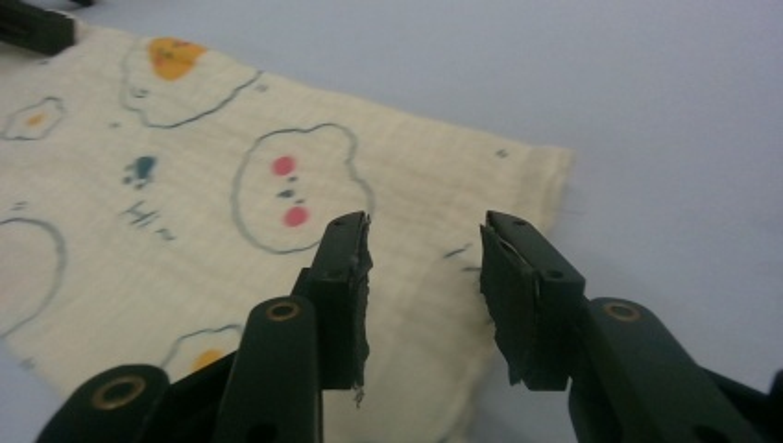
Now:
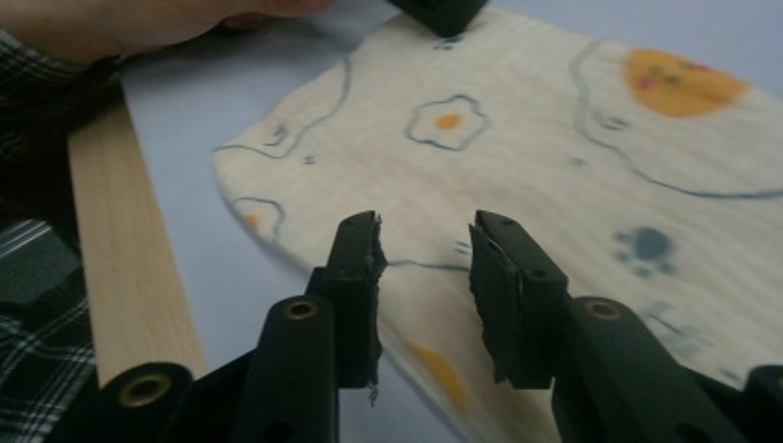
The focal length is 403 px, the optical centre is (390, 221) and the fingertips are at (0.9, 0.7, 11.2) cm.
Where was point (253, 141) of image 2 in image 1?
out of view
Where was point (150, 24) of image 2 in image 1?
out of view
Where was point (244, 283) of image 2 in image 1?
out of view
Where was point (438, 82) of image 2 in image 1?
[33, 90]
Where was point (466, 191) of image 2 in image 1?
[29, 165]
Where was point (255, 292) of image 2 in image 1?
out of view
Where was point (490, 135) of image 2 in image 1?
[64, 122]
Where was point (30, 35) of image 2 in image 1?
out of view
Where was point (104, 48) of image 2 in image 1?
out of view
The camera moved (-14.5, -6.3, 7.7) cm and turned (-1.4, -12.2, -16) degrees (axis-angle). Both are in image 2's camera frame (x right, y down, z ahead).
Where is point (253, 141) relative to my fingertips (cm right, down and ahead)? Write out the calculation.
Same point in image 1: out of view, so can't triangulate
Depth ≈ 18.7 cm
Right of the camera = (x - centre x) · depth / focal length = (253 - 390) · 18.7 / 403 = -6.4 cm
Down from the camera = (y - centre y) · depth / focal length = (141 - 221) · 18.7 / 403 = -3.7 cm
From the fingertips = (right, down, depth) - fingertips = (-6.4, -3.7, 18.7) - (0.9, 0.7, 11.2) = (-7.3, -4.4, 7.5) cm
Between the fingers? no
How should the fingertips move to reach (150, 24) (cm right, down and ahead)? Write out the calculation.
Same point in image 1: out of view, so can't triangulate
Depth ≈ 19.1 cm
Right of the camera = (x - centre x) · depth / focal length = (150 - 390) · 19.1 / 403 = -11.4 cm
Down from the camera = (y - centre y) · depth / focal length = (24 - 221) · 19.1 / 403 = -9.3 cm
From the fingertips = (right, down, depth) - fingertips = (-11.4, -9.3, 19.1) - (0.9, 0.7, 11.2) = (-12.3, -10.0, 7.9) cm
Between the fingers? no
